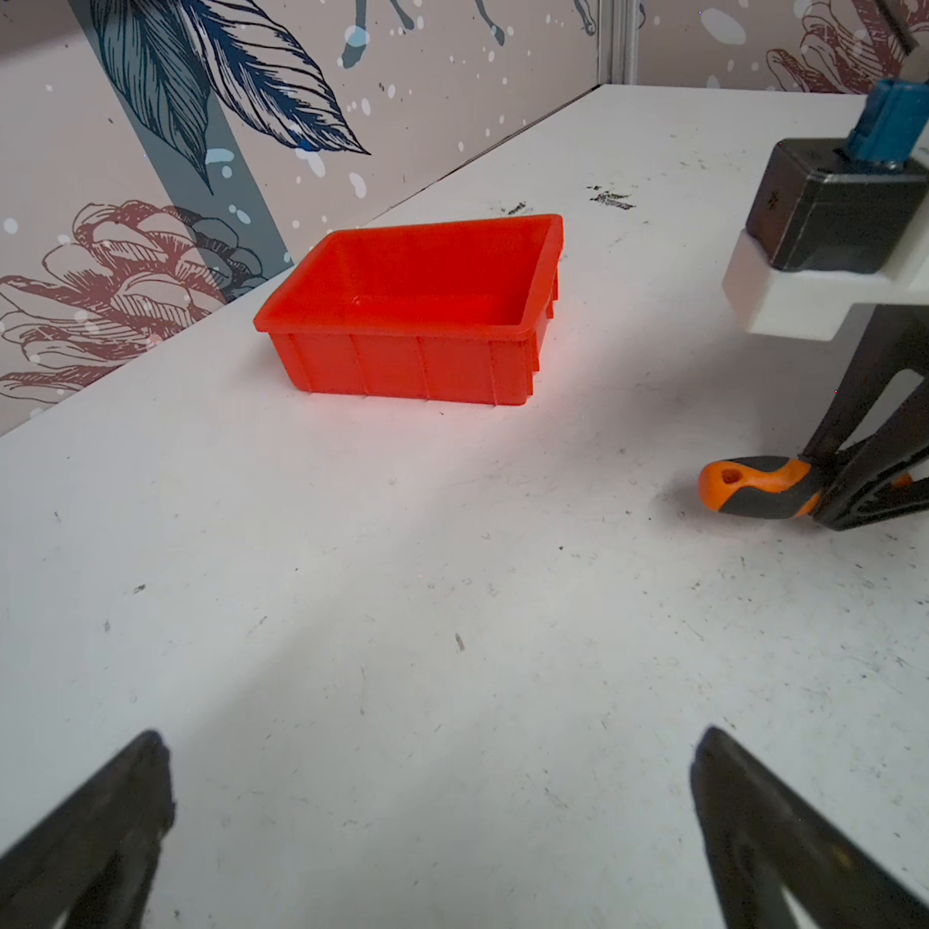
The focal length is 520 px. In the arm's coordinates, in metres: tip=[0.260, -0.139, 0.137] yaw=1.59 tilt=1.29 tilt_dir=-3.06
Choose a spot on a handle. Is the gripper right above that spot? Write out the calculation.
Handle: pixel (755, 486)
Spot straight below the gripper: (503, 894)
Gap right in the image: about 0.126 m
Gap up in the image: about 0.115 m
Image right, in the arm's axes = (cos(yaw), sin(yaw)) = (cos(1.59), sin(1.59)) = (-0.019, 1.000)
Image up, in the arm's axes = (-sin(yaw), cos(yaw)) = (-1.000, -0.019)
Move = gap right * image right + gap up * image up = 0.126 * (-0.019, 1.000) + 0.115 * (-1.000, -0.019) = (-0.117, 0.124) m
New position = tip + move = (0.260, -0.139) + (-0.117, 0.124) = (0.143, -0.015) m
Distance to move = sqrt((-0.117)^2 + 0.124^2) = 0.170 m
Lined up (within 0.02 m)? 0.170 >= 0.02, so no
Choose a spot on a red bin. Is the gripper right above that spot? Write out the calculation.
Red bin: pixel (402, 366)
Spot straight below the gripper: (503, 894)
Gap right in the image: about -0.030 m
Gap up in the image: about 0.256 m
Image right, in the arm's axes = (cos(yaw), sin(yaw)) = (cos(1.59), sin(1.59)) = (-0.019, 1.000)
Image up, in the arm's axes = (-sin(yaw), cos(yaw)) = (-1.000, -0.019)
Move = gap right * image right + gap up * image up = -0.030 * (-0.019, 1.000) + 0.256 * (-1.000, -0.019) = (-0.255, -0.035) m
New position = tip + move = (0.260, -0.139) + (-0.255, -0.035) = (0.005, -0.174) m
Distance to move = sqrt((-0.255)^2 + (-0.035)^2) = 0.257 m
Lined up (within 0.02 m)? 0.257 >= 0.02, so no
